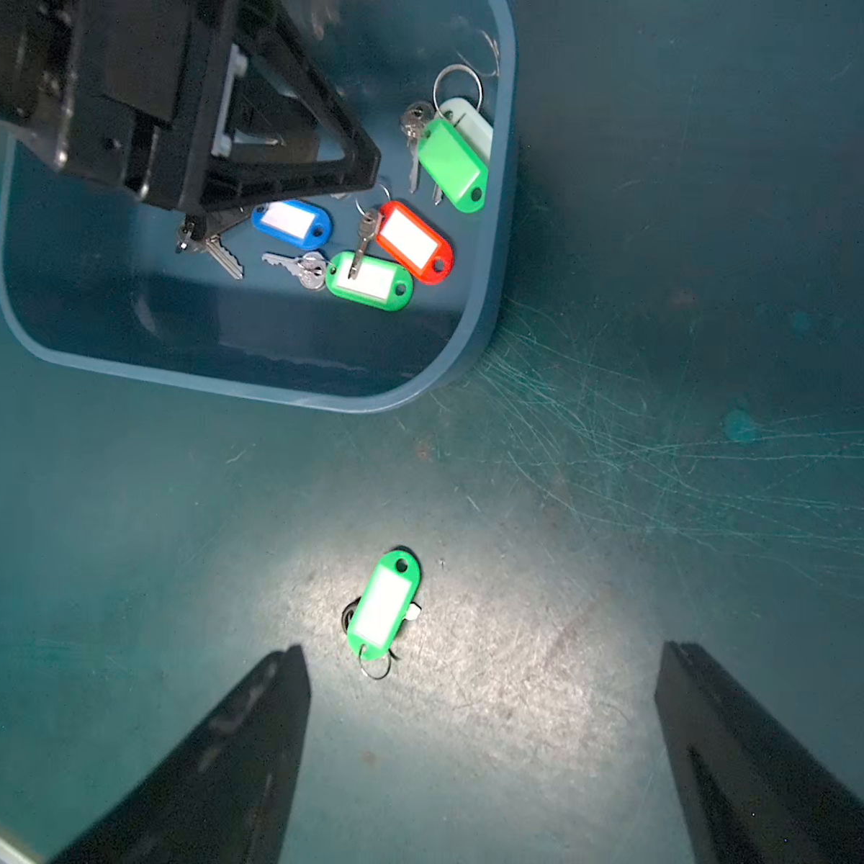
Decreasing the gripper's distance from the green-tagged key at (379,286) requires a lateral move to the left.
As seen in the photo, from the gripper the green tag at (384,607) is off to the left.
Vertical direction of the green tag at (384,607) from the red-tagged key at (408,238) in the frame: down
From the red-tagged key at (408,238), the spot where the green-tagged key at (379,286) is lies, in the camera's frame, 15 millimetres to the left, 21 millimetres down and 3 millimetres forward.
